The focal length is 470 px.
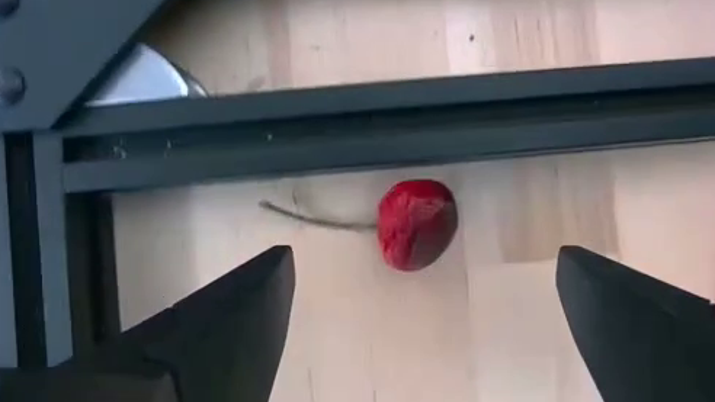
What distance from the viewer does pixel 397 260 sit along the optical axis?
0.126m

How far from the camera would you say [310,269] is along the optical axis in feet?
0.437

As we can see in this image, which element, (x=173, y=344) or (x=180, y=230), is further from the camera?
(x=180, y=230)

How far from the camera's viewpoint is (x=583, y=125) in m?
0.110

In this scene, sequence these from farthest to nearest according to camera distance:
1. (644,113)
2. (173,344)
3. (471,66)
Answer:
(471,66) > (644,113) > (173,344)

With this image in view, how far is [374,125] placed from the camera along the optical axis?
0.116 metres

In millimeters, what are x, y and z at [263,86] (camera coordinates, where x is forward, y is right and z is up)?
(134, -26, 32)

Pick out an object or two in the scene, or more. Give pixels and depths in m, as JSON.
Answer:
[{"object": "small red cherry", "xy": [416, 224], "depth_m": 0.123}]

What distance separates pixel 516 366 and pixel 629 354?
56mm

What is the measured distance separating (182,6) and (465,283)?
0.111 m

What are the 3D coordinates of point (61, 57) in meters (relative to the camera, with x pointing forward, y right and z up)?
(0.112, -0.068, 0.033)

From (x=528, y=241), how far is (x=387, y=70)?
63mm

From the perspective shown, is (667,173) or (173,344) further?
(667,173)

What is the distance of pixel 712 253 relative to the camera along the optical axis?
0.128 meters

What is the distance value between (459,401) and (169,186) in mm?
96

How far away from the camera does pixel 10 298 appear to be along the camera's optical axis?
116 mm

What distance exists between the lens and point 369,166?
0.374 ft

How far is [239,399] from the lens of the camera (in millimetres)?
78
